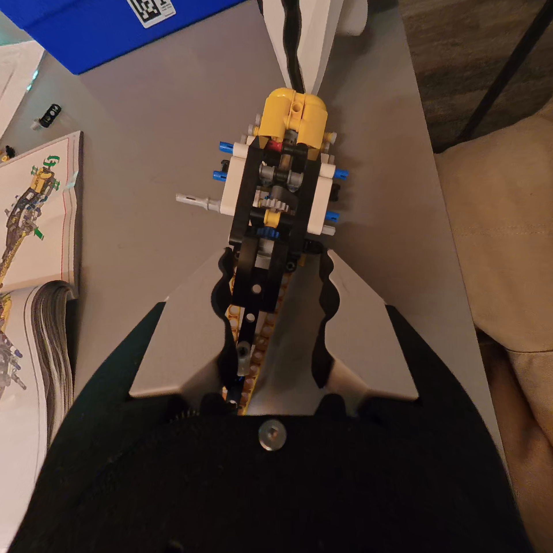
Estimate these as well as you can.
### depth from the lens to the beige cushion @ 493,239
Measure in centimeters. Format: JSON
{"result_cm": 18.3}

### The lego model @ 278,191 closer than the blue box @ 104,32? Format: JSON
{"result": true}

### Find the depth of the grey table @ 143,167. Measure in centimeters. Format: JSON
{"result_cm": 23.1}

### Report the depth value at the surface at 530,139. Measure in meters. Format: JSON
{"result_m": 0.199}

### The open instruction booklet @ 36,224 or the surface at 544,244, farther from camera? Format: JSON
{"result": "open instruction booklet @ 36,224"}

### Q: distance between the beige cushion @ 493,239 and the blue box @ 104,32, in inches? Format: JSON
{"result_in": 17.3}

